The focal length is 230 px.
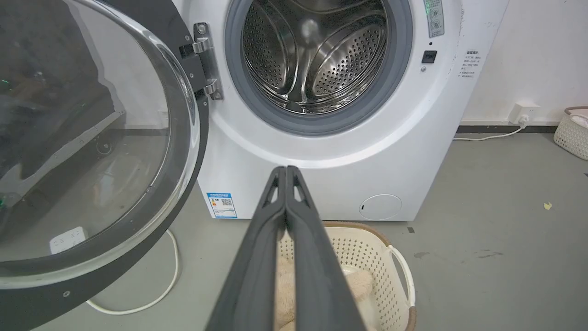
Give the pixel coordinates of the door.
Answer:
(87, 152)

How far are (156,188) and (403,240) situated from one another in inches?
24.95

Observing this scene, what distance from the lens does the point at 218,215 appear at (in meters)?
0.675

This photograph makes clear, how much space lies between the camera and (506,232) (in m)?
0.634

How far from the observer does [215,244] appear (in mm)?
646

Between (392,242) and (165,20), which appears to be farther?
(392,242)

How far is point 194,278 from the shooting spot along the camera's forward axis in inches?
22.48

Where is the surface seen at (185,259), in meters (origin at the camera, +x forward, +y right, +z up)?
(0.615, -0.294, -0.273)

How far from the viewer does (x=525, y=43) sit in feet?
2.656

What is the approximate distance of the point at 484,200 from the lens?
0.734 metres

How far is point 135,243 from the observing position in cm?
27.1

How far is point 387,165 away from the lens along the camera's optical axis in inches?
20.70

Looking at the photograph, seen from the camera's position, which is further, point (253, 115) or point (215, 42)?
point (253, 115)

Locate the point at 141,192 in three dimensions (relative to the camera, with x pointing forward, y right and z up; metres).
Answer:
(0.347, -0.236, -0.050)

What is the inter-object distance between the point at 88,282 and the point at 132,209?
0.111 meters

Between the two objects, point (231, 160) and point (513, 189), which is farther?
point (513, 189)

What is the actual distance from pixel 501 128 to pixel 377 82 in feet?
3.255

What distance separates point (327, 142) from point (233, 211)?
0.346 meters
